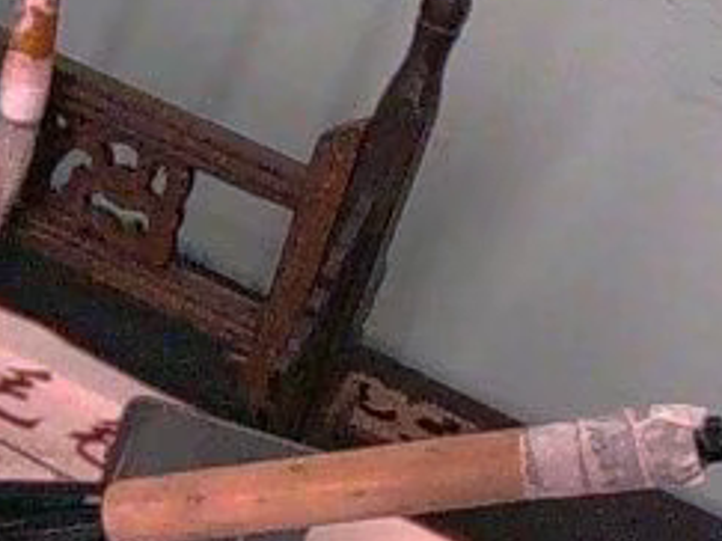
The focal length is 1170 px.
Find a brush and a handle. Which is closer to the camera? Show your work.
Brush: at (31, 40), depth ≈ 30.5 cm
Handle: at (625, 450), depth ≈ 20.6 cm
Comparison: 20.6 < 30.5
Closer to the camera: handle
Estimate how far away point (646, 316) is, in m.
0.43
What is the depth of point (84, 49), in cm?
46.0
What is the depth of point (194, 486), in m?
0.22
